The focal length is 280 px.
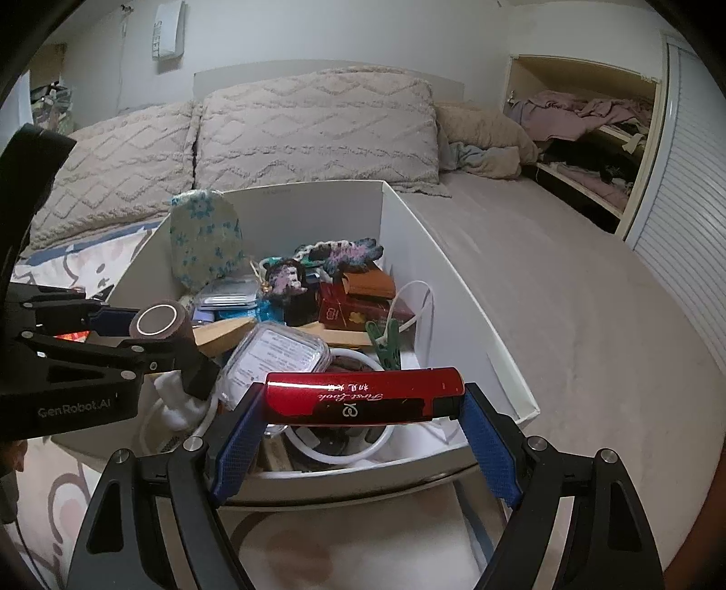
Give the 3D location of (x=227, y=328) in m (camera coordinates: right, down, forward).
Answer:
(-0.114, 0.013, 0.212)

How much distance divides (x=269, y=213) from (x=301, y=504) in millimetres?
310

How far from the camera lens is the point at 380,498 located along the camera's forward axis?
0.153 m

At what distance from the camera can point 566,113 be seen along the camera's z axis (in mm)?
648

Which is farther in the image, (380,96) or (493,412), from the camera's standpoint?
(380,96)

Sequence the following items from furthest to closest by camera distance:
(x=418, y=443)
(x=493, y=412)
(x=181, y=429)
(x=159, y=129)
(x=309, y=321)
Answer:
(x=159, y=129)
(x=309, y=321)
(x=418, y=443)
(x=181, y=429)
(x=493, y=412)

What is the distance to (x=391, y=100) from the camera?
1.994 ft

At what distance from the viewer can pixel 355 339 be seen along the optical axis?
0.236 metres

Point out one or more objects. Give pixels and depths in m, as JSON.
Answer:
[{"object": "long red case", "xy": [363, 397], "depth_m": 0.104}]

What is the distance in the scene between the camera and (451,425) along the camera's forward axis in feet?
0.665

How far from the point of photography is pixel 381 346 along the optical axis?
0.232 metres

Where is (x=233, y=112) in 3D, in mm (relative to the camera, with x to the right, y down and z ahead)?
(-353, -536, 546)

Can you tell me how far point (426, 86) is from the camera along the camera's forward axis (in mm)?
625

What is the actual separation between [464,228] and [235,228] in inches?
17.53

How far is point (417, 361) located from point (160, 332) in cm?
22.3

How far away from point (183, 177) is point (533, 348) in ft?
2.708

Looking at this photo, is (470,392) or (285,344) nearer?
(470,392)

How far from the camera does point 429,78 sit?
0.881 meters
